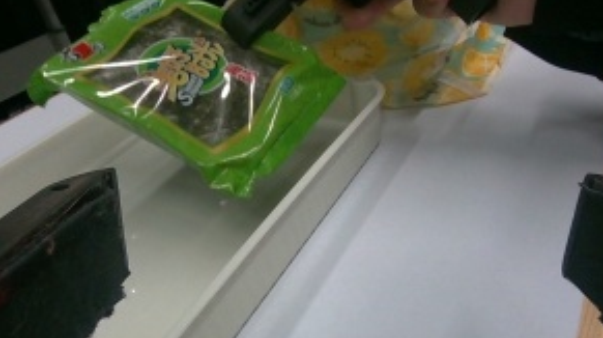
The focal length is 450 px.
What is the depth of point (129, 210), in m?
0.292
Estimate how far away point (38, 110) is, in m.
0.453
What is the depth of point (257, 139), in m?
0.240
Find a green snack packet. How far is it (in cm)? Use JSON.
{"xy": [220, 102], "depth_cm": 25.0}
